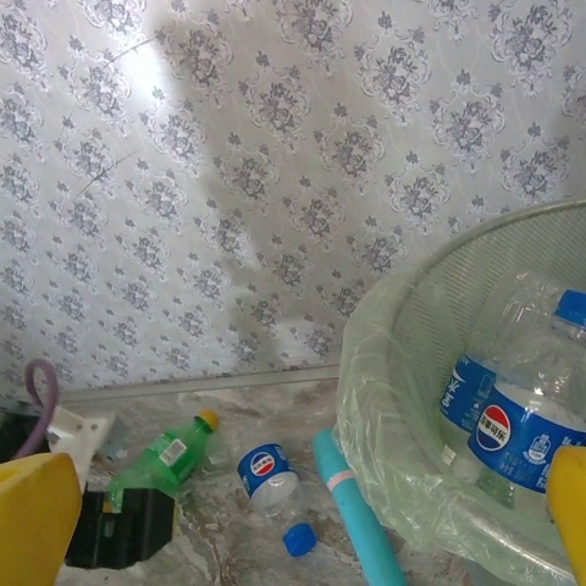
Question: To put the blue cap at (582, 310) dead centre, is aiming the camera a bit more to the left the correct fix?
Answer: No

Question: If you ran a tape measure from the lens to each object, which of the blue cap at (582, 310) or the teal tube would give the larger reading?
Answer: The teal tube

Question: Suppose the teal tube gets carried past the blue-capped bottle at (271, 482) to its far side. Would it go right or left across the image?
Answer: Left

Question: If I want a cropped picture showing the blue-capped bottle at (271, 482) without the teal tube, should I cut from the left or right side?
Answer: Right

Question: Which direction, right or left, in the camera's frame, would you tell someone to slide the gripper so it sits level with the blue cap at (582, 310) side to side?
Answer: Right

